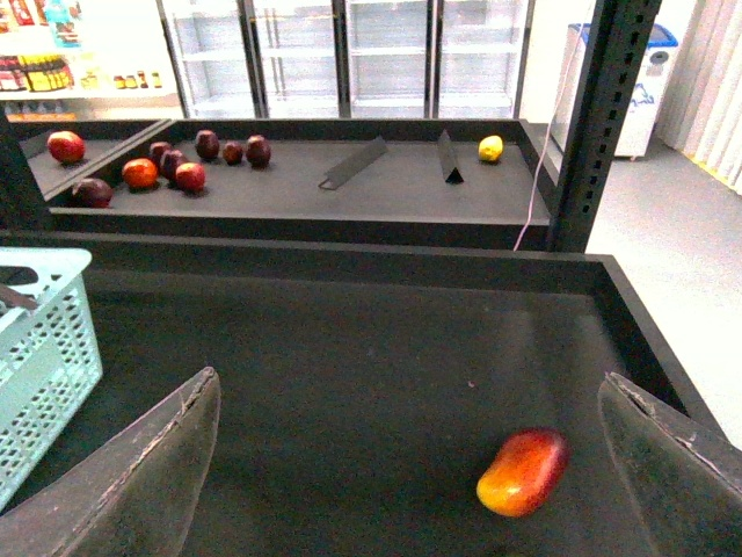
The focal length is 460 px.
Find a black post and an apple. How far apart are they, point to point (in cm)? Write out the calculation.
Black post: at (622, 22), depth: about 58.8 cm
Apple: at (65, 145), depth: about 139.8 cm
Difference across the image: about 126.1 cm
Depth difference = 139.8 - 58.8 = 81.0 cm
Total distance = sqrt(difference across the image^2 + depth difference^2) = sqrt(126.1^2 + 81.0^2) = 149.9 cm
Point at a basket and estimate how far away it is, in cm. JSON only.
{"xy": [50, 359], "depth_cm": 52.1}
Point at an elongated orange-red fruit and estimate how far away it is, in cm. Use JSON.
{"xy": [522, 478], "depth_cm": 45.5}
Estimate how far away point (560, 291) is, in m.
0.798
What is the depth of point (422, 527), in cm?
46.5
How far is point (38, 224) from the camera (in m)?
0.938
